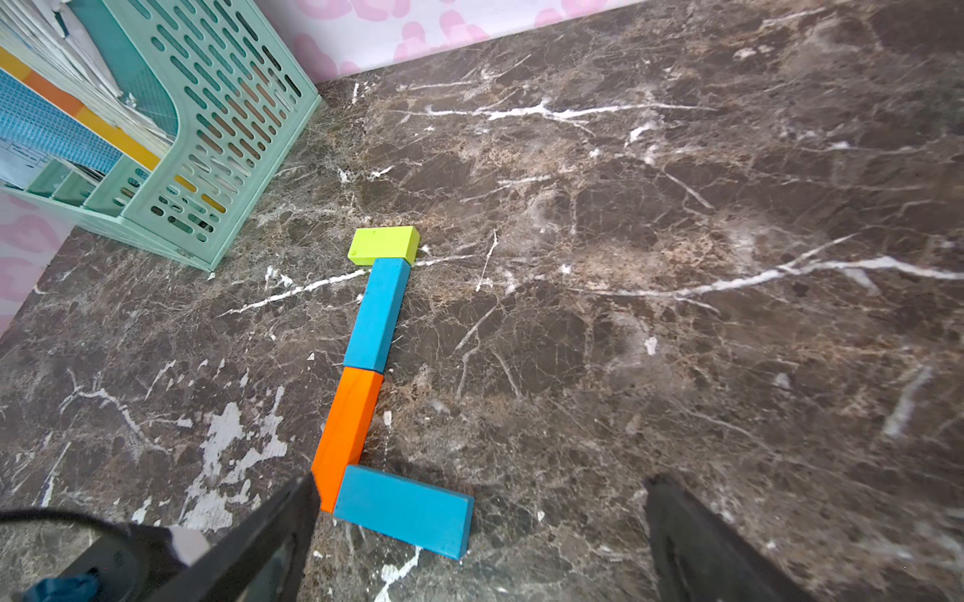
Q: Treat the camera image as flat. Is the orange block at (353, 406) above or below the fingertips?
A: In the camera image, the orange block at (353, 406) is above the fingertips.
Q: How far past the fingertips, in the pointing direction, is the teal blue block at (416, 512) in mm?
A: 68 millimeters more.
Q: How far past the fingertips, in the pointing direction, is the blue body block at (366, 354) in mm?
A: 153 millimeters more.
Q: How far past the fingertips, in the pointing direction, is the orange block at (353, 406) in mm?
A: 126 millimeters more.
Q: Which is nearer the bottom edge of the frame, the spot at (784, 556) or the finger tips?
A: The spot at (784, 556) is closer to the bottom edge than the finger tips.
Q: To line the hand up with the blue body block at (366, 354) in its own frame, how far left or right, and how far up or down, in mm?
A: To line the gripper up with the blue body block at (366, 354) in its own frame, it should move 88 millimeters left and 63 millimeters down.
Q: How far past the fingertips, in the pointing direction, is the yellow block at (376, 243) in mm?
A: 229 millimeters more.
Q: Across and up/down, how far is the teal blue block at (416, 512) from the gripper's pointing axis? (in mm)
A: In the gripper frame, pointing the fingers straight at the teal blue block at (416, 512) calls for a shift of 39 millimeters left and 112 millimeters down.
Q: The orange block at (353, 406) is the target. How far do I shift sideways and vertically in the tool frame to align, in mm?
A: To line the gripper up with the orange block at (353, 406) in its own frame, it should move 94 millimeters left and 87 millimeters down.
